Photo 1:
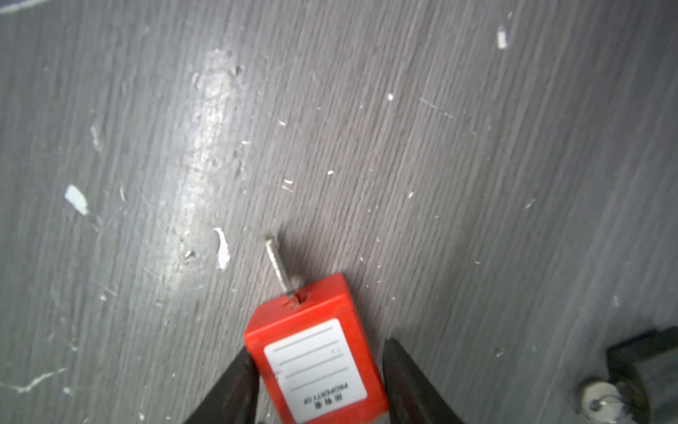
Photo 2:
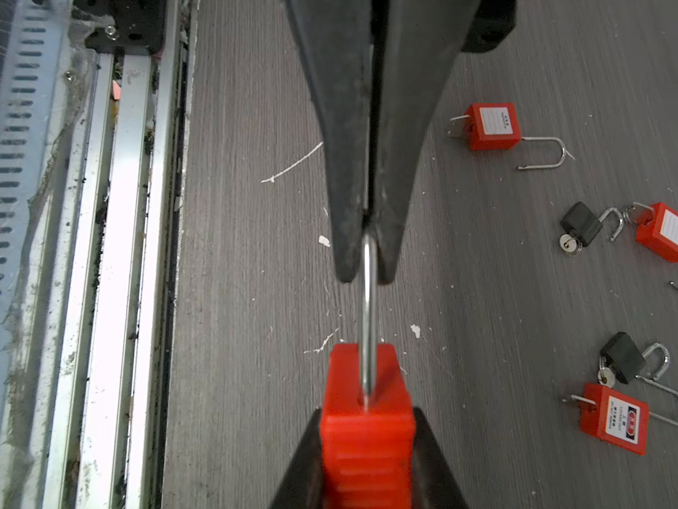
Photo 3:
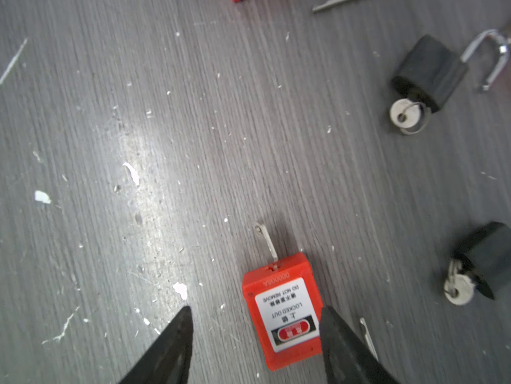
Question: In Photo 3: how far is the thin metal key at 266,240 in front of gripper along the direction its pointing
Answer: 2 inches

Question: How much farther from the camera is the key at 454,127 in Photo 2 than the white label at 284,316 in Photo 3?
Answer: 9 inches

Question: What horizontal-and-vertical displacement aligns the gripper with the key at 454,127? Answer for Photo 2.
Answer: Right 4 inches; up 1 inch

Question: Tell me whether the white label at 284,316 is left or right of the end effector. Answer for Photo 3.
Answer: Right

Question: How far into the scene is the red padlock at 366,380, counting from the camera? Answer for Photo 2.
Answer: 3 inches

